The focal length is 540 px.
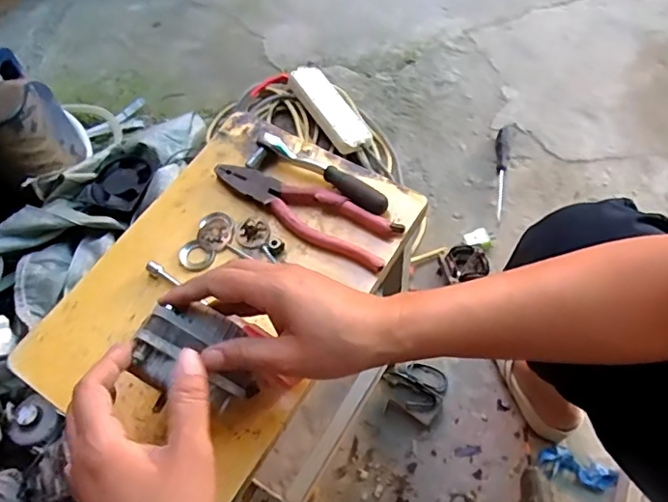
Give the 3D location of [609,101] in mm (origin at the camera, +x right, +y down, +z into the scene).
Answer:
(567, -307, 1108)

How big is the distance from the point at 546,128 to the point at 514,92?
112 millimetres

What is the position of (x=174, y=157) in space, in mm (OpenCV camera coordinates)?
(-305, -178, 1029)

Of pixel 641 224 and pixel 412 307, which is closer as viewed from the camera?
pixel 412 307

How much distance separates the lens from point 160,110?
4.206 ft

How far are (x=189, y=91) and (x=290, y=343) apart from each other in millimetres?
1066

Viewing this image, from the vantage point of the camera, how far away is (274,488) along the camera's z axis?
0.80m

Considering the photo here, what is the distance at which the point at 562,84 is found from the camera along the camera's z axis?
114.3 centimetres

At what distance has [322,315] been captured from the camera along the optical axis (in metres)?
0.33

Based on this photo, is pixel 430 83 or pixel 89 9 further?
pixel 89 9

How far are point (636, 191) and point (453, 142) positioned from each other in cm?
36.5

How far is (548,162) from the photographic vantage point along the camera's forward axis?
3.504 feet

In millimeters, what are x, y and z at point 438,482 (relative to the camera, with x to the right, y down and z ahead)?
(154, 341, 794)

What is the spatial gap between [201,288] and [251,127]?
0.879 ft

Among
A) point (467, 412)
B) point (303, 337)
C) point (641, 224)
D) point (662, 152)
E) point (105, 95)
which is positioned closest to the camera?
point (303, 337)

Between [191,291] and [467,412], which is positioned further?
[467,412]

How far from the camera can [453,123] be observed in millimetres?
1124

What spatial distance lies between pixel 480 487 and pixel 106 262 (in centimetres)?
61.2

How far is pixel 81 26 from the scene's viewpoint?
4.349 feet

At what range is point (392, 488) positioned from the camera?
0.79 m

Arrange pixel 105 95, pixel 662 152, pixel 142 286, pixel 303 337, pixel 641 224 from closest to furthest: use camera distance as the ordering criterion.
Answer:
pixel 303 337, pixel 641 224, pixel 142 286, pixel 662 152, pixel 105 95

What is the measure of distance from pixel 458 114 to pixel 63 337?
903 millimetres

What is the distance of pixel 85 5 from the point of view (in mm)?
1380
